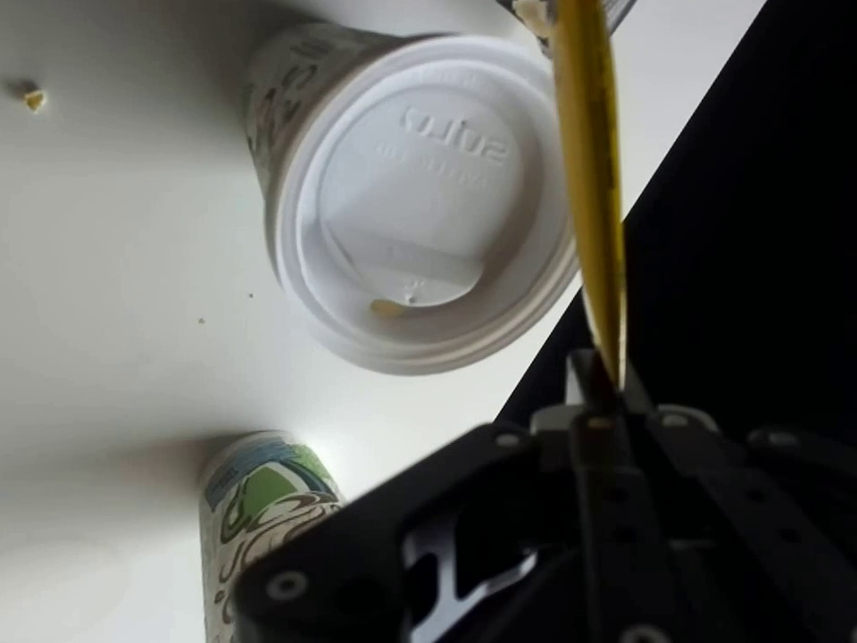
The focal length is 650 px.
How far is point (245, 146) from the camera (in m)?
0.251
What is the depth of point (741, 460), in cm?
11.2
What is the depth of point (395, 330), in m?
0.185
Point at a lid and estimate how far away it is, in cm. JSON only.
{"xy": [423, 257], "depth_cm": 18.7}
